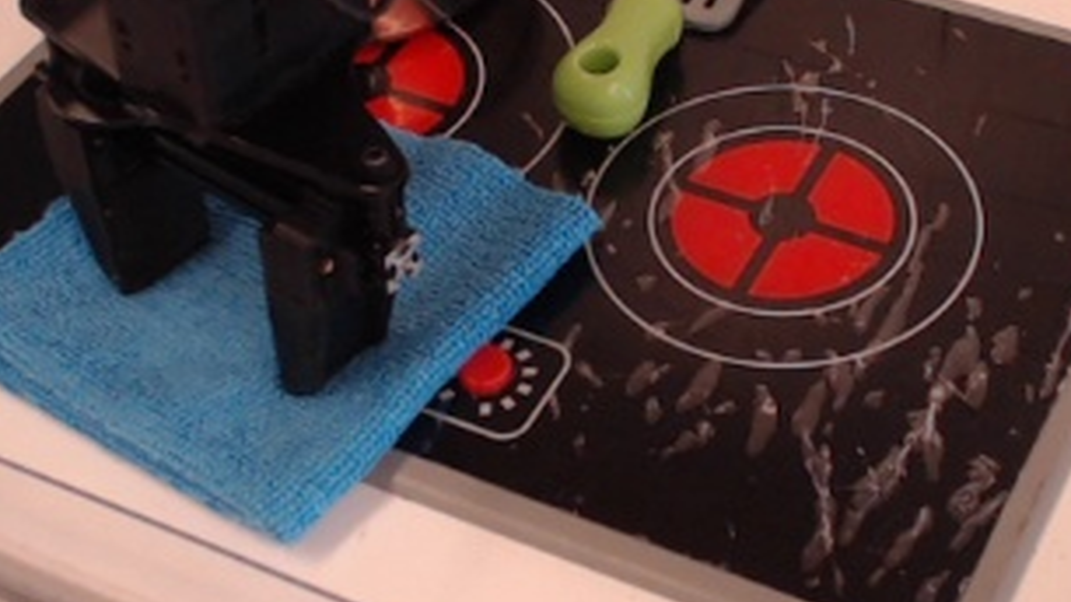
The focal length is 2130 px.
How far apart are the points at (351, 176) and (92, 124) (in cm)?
7.3
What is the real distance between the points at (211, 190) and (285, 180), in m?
0.02
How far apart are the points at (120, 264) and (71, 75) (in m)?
0.04
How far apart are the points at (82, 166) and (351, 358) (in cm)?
7.3
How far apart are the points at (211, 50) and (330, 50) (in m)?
0.03
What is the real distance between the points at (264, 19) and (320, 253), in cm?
4.6
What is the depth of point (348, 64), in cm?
42.7
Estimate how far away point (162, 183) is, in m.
0.47
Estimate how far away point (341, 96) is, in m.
0.42
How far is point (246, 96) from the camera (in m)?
0.41
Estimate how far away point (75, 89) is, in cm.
44.4
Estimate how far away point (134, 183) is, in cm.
45.7
